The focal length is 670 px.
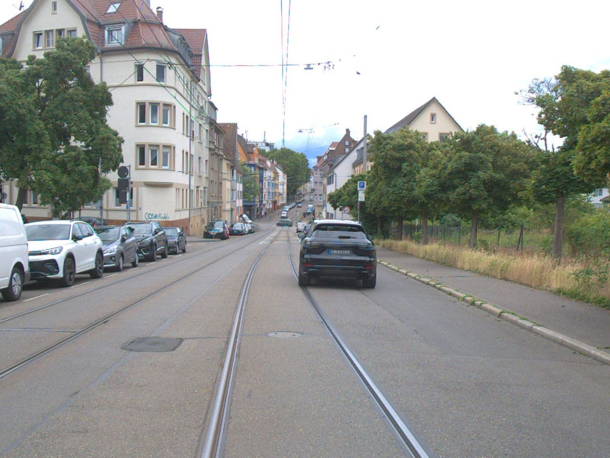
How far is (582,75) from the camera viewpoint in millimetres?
17162

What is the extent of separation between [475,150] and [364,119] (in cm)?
3594

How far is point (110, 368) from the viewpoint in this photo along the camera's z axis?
7.31m

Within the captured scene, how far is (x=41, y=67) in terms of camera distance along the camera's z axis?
2766cm

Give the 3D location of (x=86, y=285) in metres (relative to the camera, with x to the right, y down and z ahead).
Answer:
(-5.52, 1.37, 17.05)

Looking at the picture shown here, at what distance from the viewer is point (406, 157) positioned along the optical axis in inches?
1268

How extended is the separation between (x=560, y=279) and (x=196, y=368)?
11.4m

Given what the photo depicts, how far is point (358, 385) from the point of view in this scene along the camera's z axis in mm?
6548

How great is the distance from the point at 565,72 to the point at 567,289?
616 centimetres

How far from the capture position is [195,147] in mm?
68578

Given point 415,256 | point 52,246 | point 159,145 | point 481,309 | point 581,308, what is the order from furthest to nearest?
point 159,145, point 415,256, point 52,246, point 481,309, point 581,308

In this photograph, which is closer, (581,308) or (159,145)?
(581,308)

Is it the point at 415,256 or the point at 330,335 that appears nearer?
the point at 330,335

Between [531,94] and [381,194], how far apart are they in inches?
805

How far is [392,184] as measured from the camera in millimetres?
32814

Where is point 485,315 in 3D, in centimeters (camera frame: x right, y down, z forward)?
(346, 157, 1273)

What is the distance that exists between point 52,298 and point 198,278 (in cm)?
529

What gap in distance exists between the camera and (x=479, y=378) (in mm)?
7080

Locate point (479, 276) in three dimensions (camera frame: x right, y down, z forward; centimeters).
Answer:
(533, 140, 2031)

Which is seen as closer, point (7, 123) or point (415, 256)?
point (7, 123)

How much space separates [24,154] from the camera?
96.4 ft

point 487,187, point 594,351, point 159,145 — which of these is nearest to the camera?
point 594,351

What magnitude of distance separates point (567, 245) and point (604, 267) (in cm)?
216
